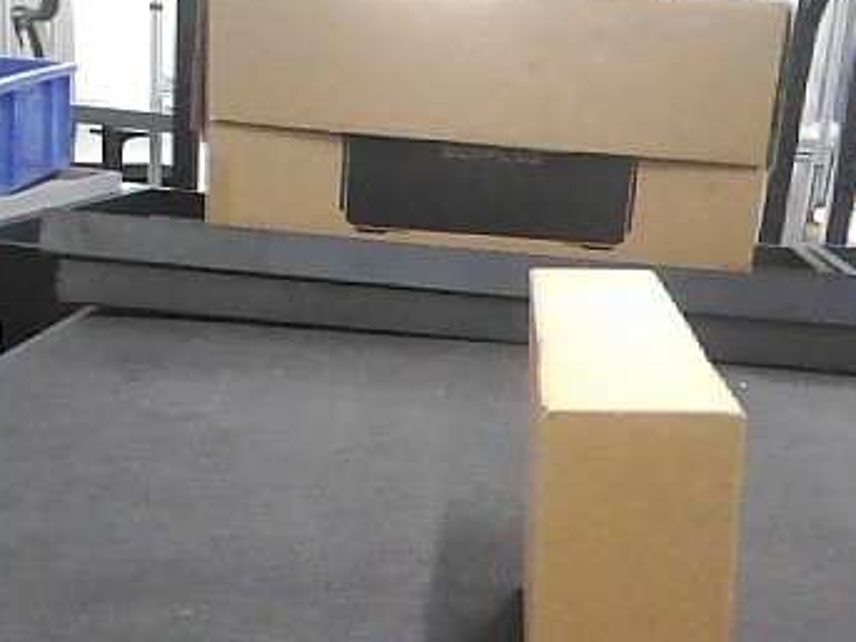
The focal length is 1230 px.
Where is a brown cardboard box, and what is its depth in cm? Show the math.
Position in the image: (635, 435)
Edges: (528, 537), (735, 542)
Apparent size = √((735 - 528)² + (542 - 537)²) = 207 px
Real size ≈ 5.6 cm
Distance from the camera = focal length × real size / apparent size = 1230 × 5.6 / 207 = 33.3 cm
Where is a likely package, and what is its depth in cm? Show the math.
Position in the image: (515, 113)
Edges: (207, 88), (769, 137)
Apparent size = √((769 - 207)² + (137 - 88)²) = 564 px
Real size ≈ 46.4 cm
Distance from the camera = focal length × real size / apparent size = 1230 × 46.4 / 564 = 101.2 cm
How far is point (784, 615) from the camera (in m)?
0.581
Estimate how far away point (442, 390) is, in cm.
89.5
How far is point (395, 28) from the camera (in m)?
1.000
